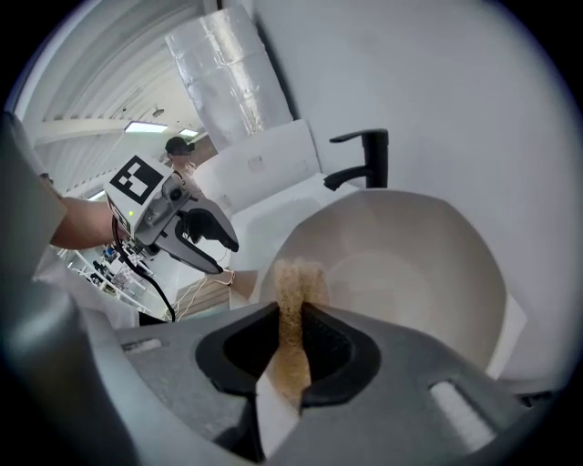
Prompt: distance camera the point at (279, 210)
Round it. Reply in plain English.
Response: Approximately 47 cm.

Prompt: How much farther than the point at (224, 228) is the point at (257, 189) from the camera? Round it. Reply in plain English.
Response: 36 cm farther.

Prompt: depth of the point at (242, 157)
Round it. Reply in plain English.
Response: Its depth is about 49 cm.

